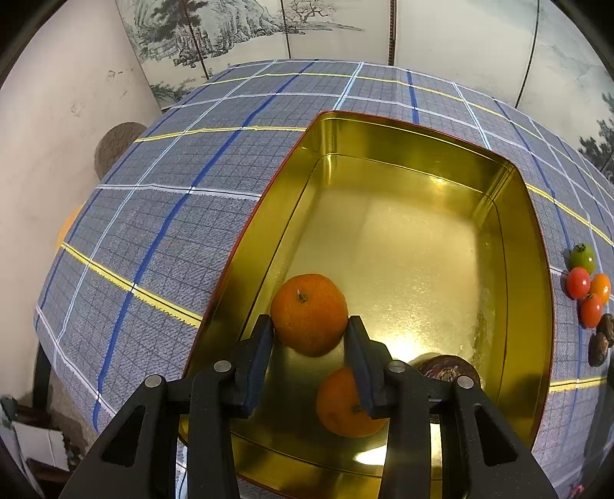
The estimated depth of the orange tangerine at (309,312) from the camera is 4.3 in.
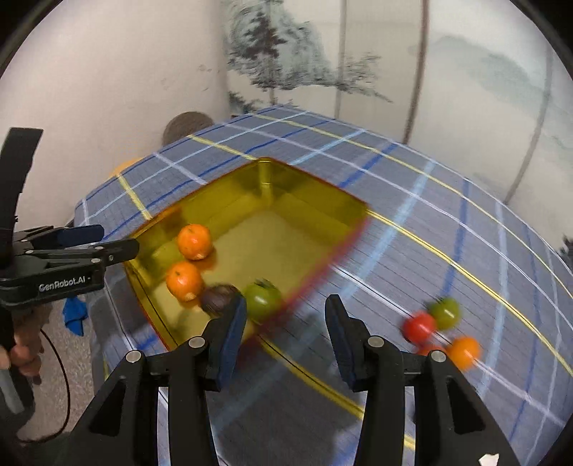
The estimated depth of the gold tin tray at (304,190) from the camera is 11.4 in.
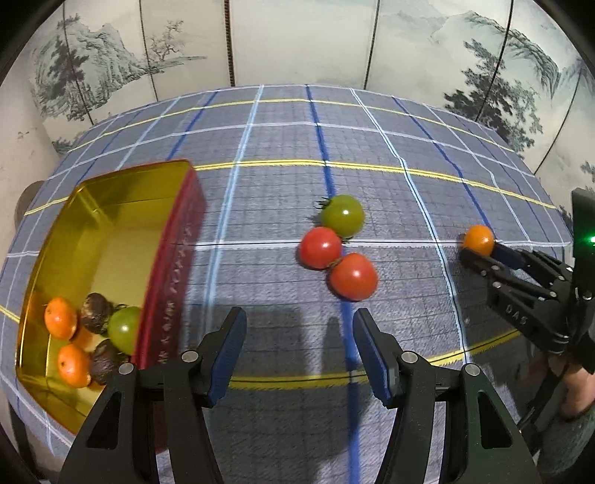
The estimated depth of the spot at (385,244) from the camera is 7.6 in.
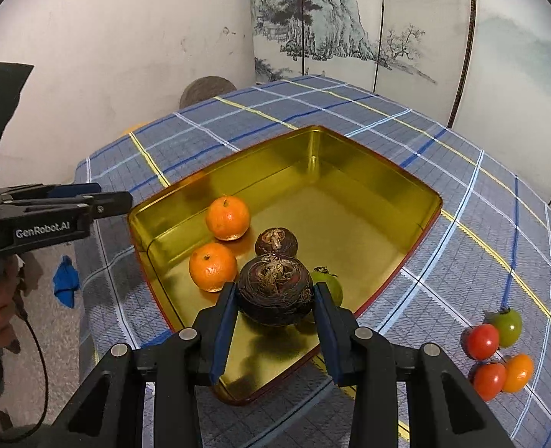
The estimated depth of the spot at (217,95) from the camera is 57.6 in.
